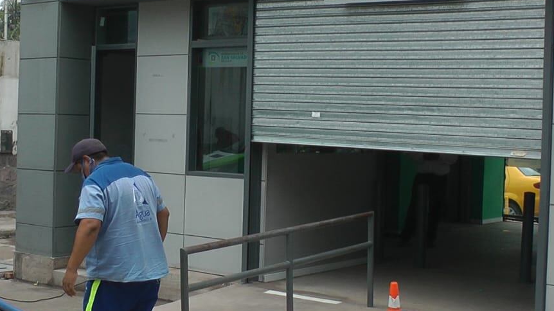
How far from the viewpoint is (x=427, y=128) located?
28.2 feet

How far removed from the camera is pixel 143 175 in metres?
6.16

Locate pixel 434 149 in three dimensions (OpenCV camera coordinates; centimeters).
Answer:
(147, -6, 849)

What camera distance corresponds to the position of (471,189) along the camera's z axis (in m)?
17.6

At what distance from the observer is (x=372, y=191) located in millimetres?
12274

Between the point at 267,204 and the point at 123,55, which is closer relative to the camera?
the point at 267,204

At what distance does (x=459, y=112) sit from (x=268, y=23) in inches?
95.5

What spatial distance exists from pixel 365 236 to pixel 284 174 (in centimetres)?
238

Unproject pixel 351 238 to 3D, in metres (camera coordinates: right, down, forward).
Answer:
(0.97, 1.09, 11.89)

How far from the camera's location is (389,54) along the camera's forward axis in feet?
29.1

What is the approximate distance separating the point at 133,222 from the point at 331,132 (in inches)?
146

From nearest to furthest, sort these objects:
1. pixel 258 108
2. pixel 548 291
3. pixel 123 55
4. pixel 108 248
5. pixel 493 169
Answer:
pixel 108 248, pixel 548 291, pixel 258 108, pixel 123 55, pixel 493 169

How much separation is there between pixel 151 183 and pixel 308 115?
3.53 meters

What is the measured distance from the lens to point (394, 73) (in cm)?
884

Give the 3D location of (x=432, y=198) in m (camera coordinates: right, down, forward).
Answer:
(2.25, 0.63, 13.20)

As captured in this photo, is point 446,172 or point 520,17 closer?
point 520,17

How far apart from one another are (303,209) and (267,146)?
3.68ft

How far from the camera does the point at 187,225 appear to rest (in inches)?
414

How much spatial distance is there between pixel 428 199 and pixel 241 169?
3.15m

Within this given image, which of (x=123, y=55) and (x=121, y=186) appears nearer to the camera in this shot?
(x=121, y=186)

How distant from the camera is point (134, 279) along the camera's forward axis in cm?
579

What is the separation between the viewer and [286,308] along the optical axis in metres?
8.55

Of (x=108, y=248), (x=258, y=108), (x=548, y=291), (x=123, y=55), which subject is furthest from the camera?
(x=123, y=55)
